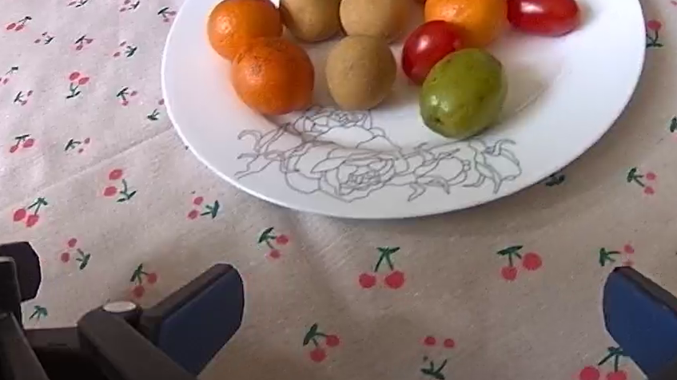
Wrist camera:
1. If you measured straight from the green fruit at (463, 91) to the white plate at (375, 163) with a ruler, what would you get, in millimeters?
approximately 38 mm
2. the green fruit at (463, 91), width
(Unit: millimeters)
approximately 29 mm
3. i need the depth for the green fruit at (463, 91)
(Unit: millimeters)
approximately 196 mm
